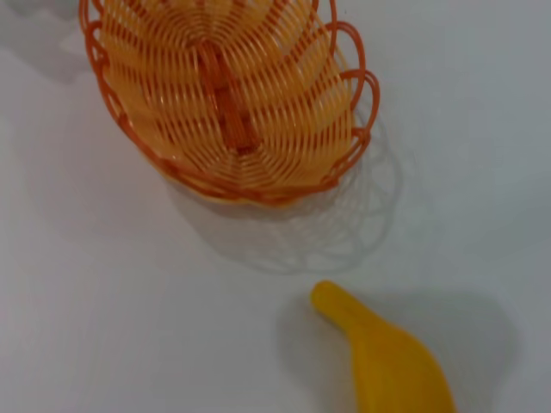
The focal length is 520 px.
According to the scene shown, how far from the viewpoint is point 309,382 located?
21.3 centimetres

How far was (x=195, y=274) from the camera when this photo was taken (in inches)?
9.08

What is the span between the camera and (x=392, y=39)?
12.53 inches

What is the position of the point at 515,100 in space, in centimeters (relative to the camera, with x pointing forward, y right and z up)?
(30.3, 13.5, 6.2)

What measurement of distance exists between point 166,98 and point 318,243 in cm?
10.7

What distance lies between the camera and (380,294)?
0.771ft

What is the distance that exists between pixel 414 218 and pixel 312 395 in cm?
9.9

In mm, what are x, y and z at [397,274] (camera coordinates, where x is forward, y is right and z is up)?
(241, 54, -31)

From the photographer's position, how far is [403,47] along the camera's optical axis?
31.5cm

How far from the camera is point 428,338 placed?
0.747 ft

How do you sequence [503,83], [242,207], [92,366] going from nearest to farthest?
1. [92,366]
2. [242,207]
3. [503,83]

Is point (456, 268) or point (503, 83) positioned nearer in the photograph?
point (456, 268)

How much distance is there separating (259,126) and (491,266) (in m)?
0.132

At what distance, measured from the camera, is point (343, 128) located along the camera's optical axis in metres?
0.244

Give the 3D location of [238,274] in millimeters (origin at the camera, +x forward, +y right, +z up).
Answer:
(233, -19, -30)

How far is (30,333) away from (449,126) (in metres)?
0.229

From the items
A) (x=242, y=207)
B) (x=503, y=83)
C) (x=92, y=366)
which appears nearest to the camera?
(x=92, y=366)

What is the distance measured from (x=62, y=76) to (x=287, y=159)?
5.13 inches

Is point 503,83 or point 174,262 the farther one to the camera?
point 503,83

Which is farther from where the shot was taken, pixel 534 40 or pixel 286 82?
pixel 534 40

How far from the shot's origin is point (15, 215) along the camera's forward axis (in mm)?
237

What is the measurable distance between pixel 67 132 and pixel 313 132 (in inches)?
4.83

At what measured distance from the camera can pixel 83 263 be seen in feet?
0.749
